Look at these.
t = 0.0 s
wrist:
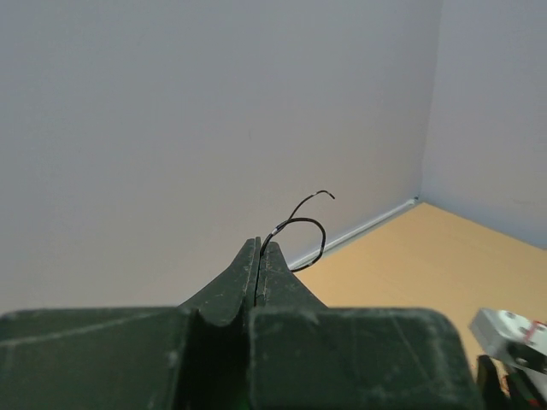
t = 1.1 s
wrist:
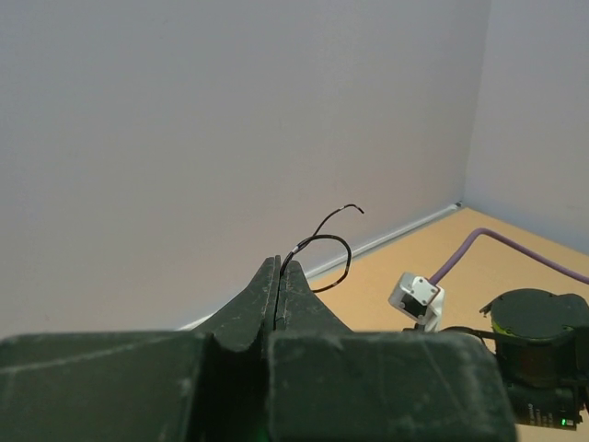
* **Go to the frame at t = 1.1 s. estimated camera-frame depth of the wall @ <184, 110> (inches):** 21
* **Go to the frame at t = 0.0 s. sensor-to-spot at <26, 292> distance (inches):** 19
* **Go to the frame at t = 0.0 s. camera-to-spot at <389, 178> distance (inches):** 35
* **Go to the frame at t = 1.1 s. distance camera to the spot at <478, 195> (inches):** 37
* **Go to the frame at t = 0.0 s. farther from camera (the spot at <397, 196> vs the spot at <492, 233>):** spot at <397, 196>
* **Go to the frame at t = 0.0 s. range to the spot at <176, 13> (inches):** 18
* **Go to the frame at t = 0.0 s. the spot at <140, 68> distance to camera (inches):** 18
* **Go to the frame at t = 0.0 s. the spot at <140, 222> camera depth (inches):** 21
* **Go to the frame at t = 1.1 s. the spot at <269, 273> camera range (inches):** 5
